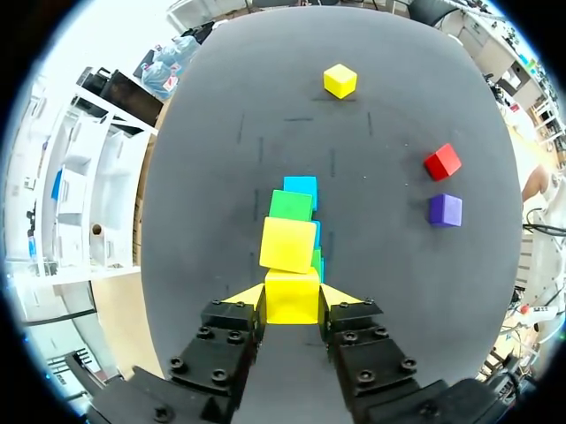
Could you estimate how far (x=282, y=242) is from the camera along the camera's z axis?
108mm

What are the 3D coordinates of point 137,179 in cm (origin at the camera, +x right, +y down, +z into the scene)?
(-110.1, -25.9, 97.7)

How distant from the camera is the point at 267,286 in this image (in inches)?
3.98

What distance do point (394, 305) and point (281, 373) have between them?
171 millimetres

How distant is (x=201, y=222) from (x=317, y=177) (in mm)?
153

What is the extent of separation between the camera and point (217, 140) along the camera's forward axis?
0.223m

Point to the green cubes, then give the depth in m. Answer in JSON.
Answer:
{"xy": [292, 206], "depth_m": 0.139}

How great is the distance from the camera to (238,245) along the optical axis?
206 millimetres

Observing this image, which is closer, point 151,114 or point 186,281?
point 186,281

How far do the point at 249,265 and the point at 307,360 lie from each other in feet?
0.471

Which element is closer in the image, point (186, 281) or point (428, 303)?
point (428, 303)

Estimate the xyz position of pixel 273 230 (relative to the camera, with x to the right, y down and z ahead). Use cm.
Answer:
(-1.0, 0.8, 10.9)

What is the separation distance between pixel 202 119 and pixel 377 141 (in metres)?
0.247

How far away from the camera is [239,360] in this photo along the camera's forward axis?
0.047 metres

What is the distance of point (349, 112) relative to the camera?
196 millimetres

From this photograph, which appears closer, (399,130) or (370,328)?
(370,328)

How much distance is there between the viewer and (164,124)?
24.9 cm

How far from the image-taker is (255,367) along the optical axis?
19.0cm
